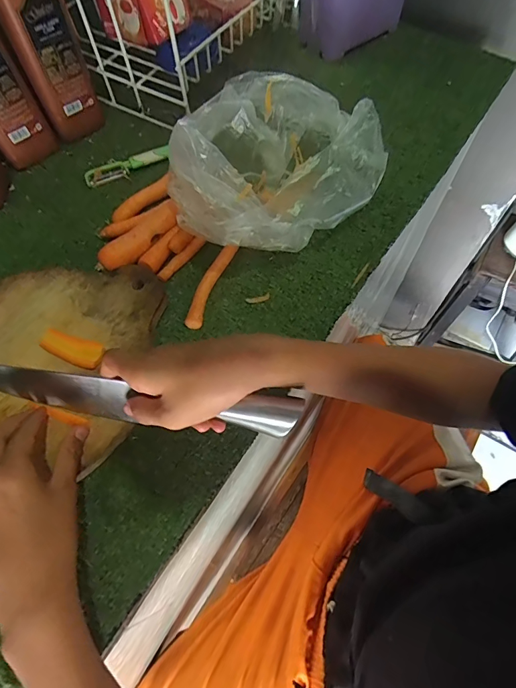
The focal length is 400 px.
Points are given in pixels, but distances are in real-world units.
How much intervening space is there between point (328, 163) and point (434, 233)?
2.405ft

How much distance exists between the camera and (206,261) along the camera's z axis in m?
0.460

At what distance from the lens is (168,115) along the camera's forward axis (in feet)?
1.894

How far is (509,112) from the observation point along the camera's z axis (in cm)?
69.2

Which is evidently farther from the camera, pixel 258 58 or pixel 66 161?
pixel 258 58

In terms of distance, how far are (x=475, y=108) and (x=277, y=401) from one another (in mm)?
541

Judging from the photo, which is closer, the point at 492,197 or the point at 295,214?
the point at 295,214

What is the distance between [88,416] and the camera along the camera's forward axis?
14.13 inches

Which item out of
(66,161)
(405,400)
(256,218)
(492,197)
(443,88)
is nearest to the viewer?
(405,400)

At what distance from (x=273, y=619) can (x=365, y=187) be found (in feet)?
1.755

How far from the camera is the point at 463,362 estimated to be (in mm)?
336

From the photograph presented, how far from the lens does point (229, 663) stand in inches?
20.32

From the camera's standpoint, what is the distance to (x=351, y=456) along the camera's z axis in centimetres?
59.2

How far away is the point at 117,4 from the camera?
517 mm

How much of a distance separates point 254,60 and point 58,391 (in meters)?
0.605

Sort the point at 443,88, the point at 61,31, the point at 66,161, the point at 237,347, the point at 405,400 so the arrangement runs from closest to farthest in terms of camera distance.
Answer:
the point at 237,347
the point at 405,400
the point at 61,31
the point at 66,161
the point at 443,88

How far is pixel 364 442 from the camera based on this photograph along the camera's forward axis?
58.6 centimetres

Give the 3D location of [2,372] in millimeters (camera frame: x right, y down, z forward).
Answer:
(-228, 25, 354)

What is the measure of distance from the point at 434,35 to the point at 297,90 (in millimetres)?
388

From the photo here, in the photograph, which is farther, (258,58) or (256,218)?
(258,58)

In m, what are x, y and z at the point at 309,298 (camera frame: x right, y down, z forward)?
(0.056, -0.049, 0.432)

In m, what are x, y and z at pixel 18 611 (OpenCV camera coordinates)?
(-0.152, 0.170, 0.252)

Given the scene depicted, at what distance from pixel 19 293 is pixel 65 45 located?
0.312 meters
